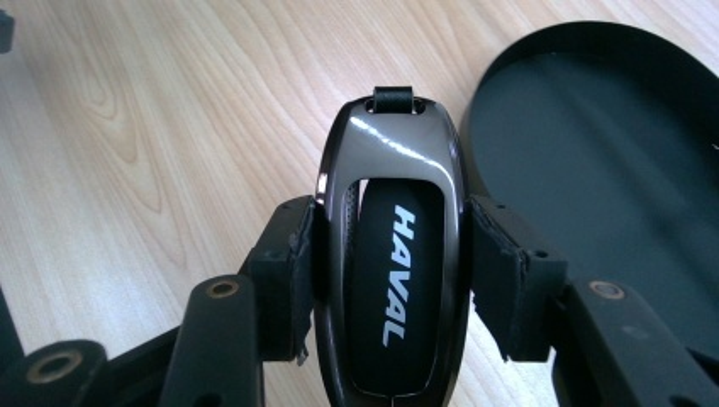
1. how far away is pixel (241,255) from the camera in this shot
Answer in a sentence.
From where the picture was taken, pixel (241,255) is about 22 centimeters away.
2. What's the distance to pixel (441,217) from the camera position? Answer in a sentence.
The z-distance from the camera to pixel (441,217) is 9 centimeters.
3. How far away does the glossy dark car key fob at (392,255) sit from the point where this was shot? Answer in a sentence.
The z-distance from the camera to the glossy dark car key fob at (392,255) is 9 centimeters.
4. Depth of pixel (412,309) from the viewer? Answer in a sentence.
Along the camera's viewing axis, pixel (412,309) is 9 centimeters out.
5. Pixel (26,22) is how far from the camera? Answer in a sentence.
The distance between the lens and pixel (26,22) is 27 centimeters.
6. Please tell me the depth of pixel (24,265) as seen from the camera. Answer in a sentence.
The z-distance from the camera to pixel (24,265) is 22 centimeters.
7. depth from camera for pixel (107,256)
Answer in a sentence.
The z-distance from the camera to pixel (107,256) is 22 centimeters.
